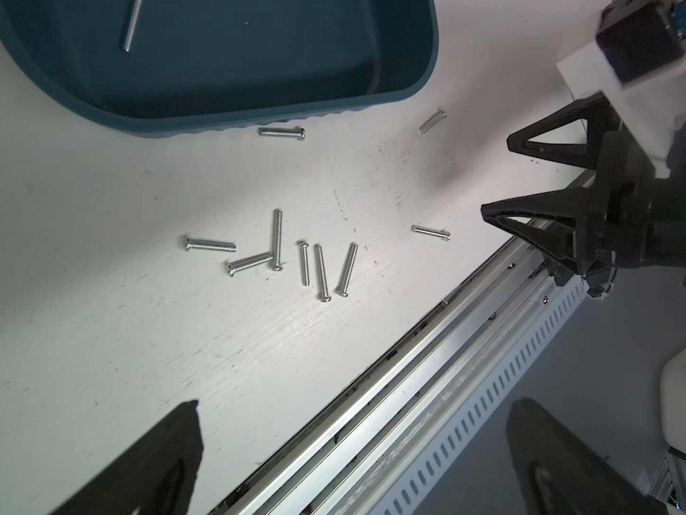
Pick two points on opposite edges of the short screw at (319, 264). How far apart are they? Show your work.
True span ≈ 4.5 cm
Endpoints: (316, 244), (326, 301)
Apparent span = √((326 − 316)² + (301 − 244)²) = 58 px
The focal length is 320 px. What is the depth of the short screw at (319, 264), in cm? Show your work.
Depth = focal length × true span / apparent span = 320 × 4.5 / 58 = 24.8 cm
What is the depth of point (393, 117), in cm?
29.9
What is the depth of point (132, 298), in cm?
20.6
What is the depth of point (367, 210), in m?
0.287
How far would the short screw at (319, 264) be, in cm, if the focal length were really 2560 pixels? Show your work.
Depth = focal length × true span / apparent span = 2560 × 4.5 / 58 = 198.6 cm
